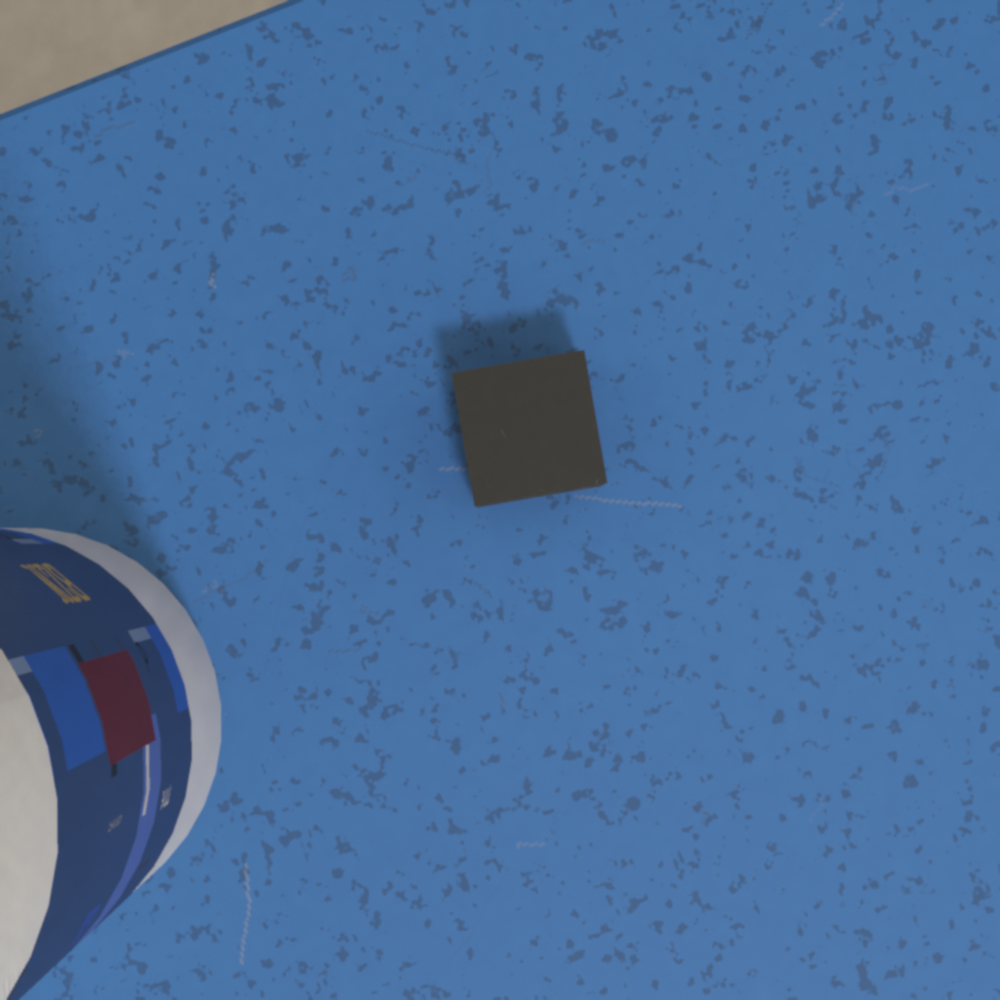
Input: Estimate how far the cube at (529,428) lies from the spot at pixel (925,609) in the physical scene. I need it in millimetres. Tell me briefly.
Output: Estimated: 101 mm.
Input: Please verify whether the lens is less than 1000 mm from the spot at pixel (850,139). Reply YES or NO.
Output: YES
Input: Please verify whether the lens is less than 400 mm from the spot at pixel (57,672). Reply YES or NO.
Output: YES
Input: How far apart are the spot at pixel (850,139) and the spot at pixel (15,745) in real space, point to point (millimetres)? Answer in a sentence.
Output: That's roughly 252 mm.
